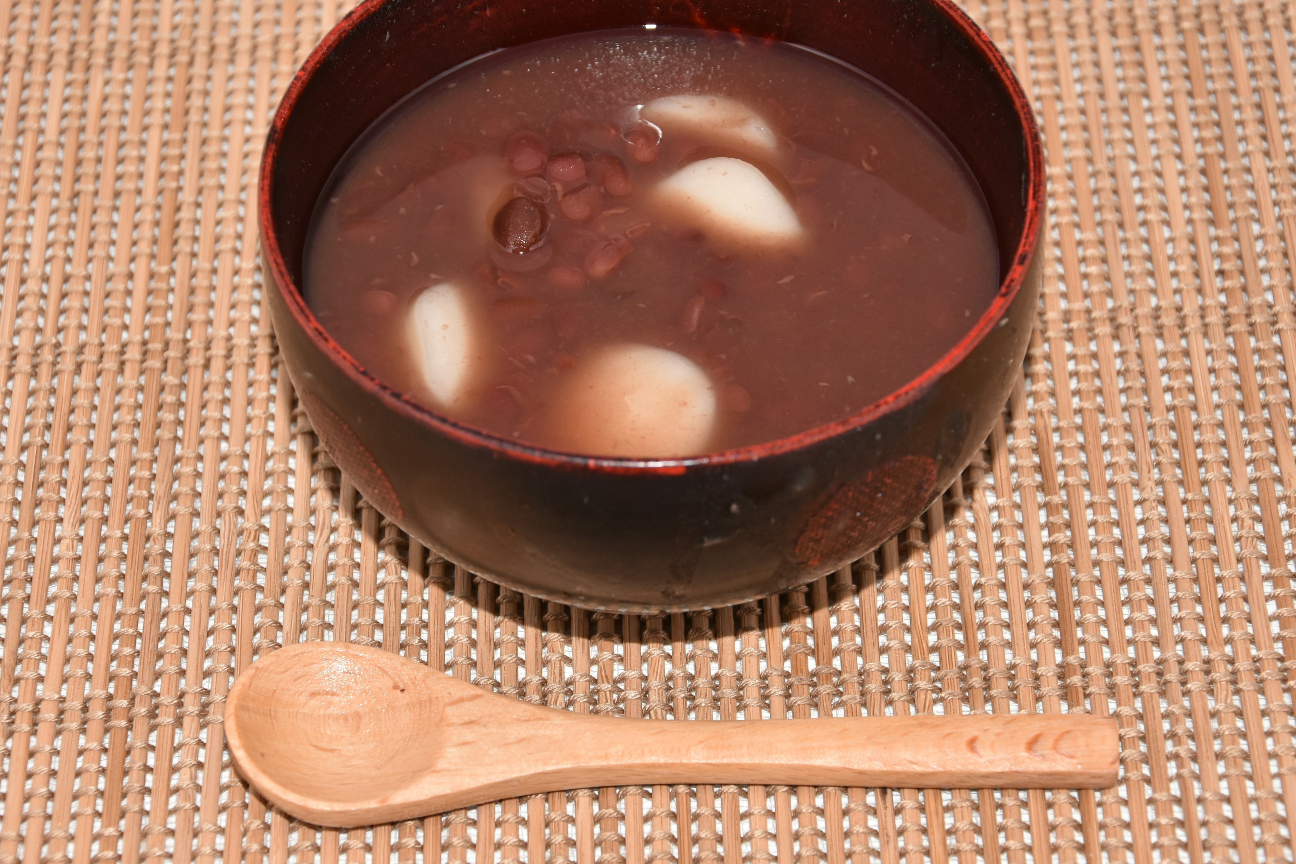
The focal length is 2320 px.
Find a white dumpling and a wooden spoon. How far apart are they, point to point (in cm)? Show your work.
White dumpling: at (635, 404), depth ~ 35.5 cm
Wooden spoon: at (513, 745), depth ~ 36.3 cm
Difference across the image ~ 5.7 cm
Depth difference = 36.3 - 35.5 = 0.8 cm
Distance = sqrt(difference across the image**2 + depth difference**2) = sqrt(5.7**2 + 0.8**2) = 5.8 cm
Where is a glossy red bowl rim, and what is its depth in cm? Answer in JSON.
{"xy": [702, 460], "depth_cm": 31.7}
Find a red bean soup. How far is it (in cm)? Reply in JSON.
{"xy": [647, 246], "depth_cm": 37.8}
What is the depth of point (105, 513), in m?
0.40
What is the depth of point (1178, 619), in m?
0.38
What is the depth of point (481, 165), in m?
0.39
